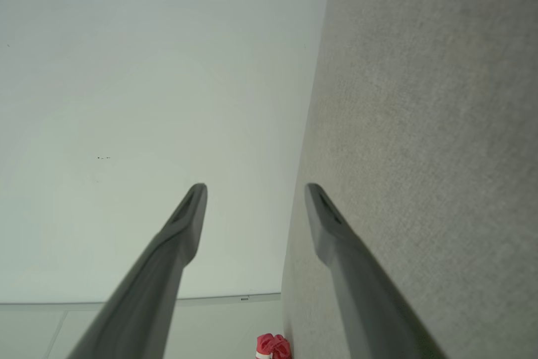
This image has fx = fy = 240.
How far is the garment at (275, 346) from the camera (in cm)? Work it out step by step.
Real size: about 7.1 cm
Edges: (256, 346), (290, 346)
Size in pixels = 290 - 256 = 34 px
Distance from the camera = focal length * real size / size in pixels = 240 * 7.1 / 34 = 50.1 cm
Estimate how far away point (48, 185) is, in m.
0.740
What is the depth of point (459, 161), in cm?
13.0
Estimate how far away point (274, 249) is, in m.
0.962
